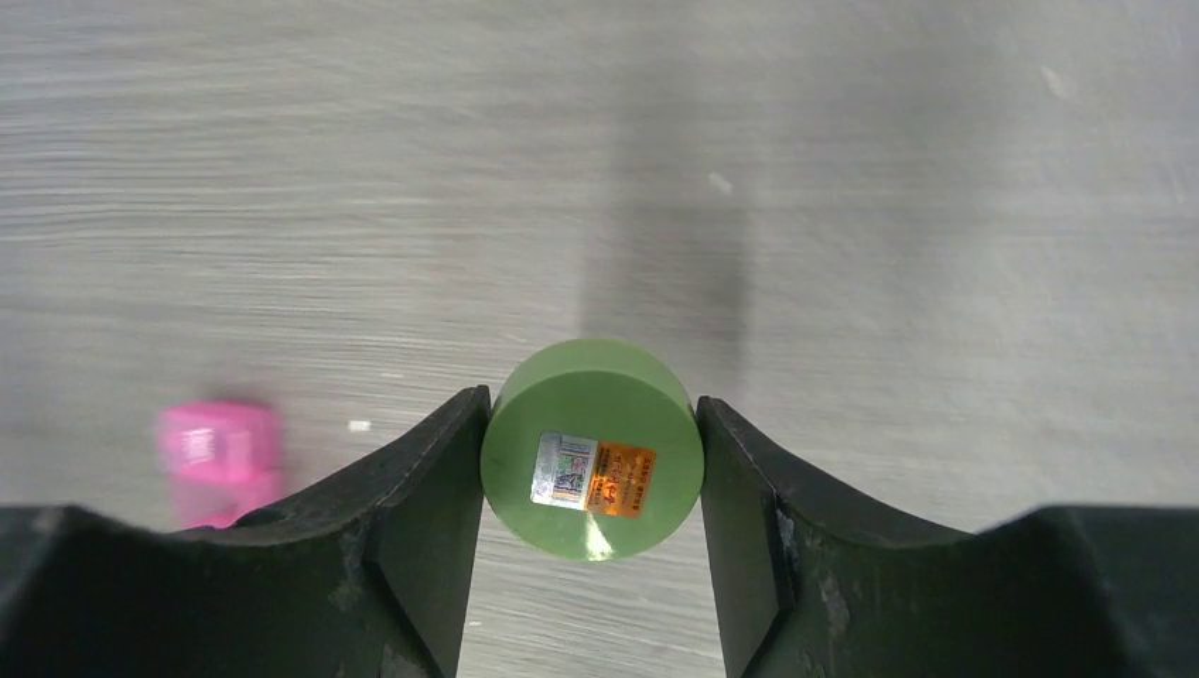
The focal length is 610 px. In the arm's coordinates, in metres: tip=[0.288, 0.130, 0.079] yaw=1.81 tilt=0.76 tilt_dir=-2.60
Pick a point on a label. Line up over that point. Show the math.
Label: pixel (593, 473)
Going straight down, the gripper lands at: (590, 410)
Gap right in the image: about 0.006 m
Gap up in the image: about -0.009 m
Image right, in the arm's axes = (cos(yaw), sin(yaw)) = (cos(1.81), sin(1.81)) = (-0.237, 0.972)
Image up, in the arm's axes = (-sin(yaw), cos(yaw)) = (-0.972, -0.237)
Move = gap right * image right + gap up * image up = 0.006 * (-0.237, 0.972) + (-0.009) * (-0.972, -0.237) = (0.007, 0.008) m
New position = tip + move = (0.288, 0.130) + (0.007, 0.008) = (0.295, 0.138) m
Distance to move = sqrt(0.007^2 + 0.008^2) = 0.011 m
Lined up to begin with (within 0.02 m)? 0.011 < 0.02, so yes
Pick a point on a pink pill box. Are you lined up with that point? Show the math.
Pink pill box: pixel (218, 437)
Going straight down, the gripper lands at: (590, 410)
Gap right in the image: about -0.172 m
Gap up in the image: about -0.038 m
Image right, in the arm's axes = (cos(yaw), sin(yaw)) = (cos(1.81), sin(1.81)) = (-0.237, 0.972)
Image up, in the arm's axes = (-sin(yaw), cos(yaw)) = (-0.972, -0.237)
Move = gap right * image right + gap up * image up = -0.172 * (-0.237, 0.972) + (-0.038) * (-0.972, -0.237) = (0.078, -0.158) m
New position = tip + move = (0.288, 0.130) + (0.078, -0.158) = (0.366, -0.028) m
Distance to move = sqrt(0.078^2 + (-0.158)^2) = 0.176 m
Lined up (within 0.02 m)? 0.176 >= 0.02, so no
